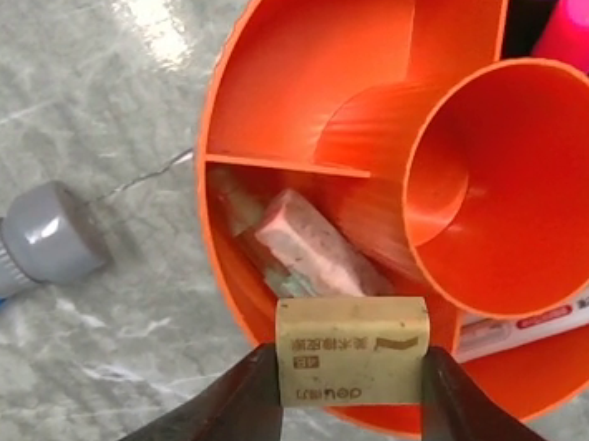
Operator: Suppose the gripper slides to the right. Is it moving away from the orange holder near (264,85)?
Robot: Yes.
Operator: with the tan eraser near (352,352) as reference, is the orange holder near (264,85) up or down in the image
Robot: Up.
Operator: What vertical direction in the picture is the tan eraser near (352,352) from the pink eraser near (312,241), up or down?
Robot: Down.
